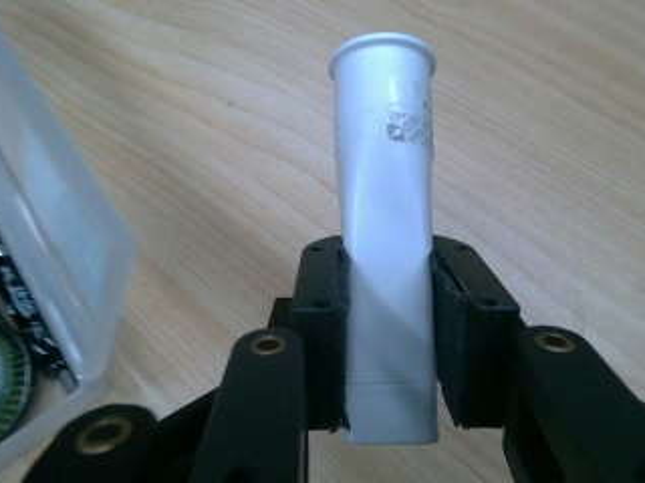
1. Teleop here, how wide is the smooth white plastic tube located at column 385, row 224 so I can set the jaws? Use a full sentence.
A gripper closing on the smooth white plastic tube located at column 385, row 224 needs an opening of about 19 mm.
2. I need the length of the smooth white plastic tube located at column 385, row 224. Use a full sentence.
The longest measurement of the smooth white plastic tube located at column 385, row 224 is around 88 mm.
